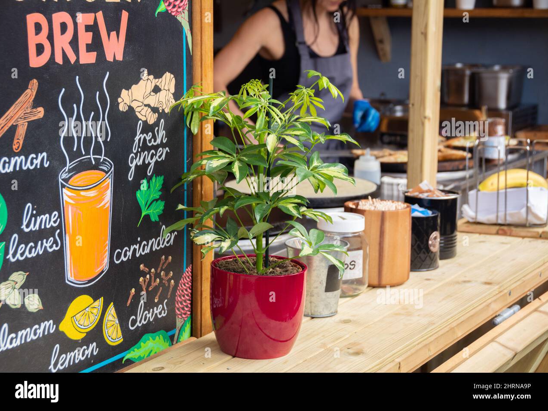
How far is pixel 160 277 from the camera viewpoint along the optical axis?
122 centimetres

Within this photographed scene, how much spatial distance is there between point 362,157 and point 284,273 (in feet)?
4.19

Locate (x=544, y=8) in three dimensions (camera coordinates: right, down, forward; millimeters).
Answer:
(1775, -1292, 4230)

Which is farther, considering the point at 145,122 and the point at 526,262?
the point at 526,262

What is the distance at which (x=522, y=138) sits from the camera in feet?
13.7

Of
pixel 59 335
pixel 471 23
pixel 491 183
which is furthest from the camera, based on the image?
pixel 471 23

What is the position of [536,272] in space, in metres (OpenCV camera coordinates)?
(0.73, 0.19, 1.80)

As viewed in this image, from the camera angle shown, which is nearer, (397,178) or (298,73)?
(397,178)

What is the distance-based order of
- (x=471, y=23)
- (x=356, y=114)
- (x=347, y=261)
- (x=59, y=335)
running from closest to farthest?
(x=59, y=335), (x=347, y=261), (x=356, y=114), (x=471, y=23)

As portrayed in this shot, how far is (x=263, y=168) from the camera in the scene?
118 cm

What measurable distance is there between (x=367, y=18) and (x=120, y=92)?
4653 mm

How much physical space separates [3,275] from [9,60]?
30 cm

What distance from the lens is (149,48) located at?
1.13 meters

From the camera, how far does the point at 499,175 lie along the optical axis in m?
2.24

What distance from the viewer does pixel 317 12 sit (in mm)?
3491

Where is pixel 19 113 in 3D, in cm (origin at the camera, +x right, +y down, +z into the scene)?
(-36, -13, 91)

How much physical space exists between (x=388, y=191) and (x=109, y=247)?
1502 mm

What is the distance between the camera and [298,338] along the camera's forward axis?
1.29 m

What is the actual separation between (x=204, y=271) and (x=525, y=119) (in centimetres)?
383

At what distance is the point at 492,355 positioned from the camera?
1446mm

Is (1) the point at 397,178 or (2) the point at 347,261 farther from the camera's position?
(1) the point at 397,178

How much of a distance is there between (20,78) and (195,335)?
0.64 m

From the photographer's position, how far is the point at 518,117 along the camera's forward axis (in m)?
4.40
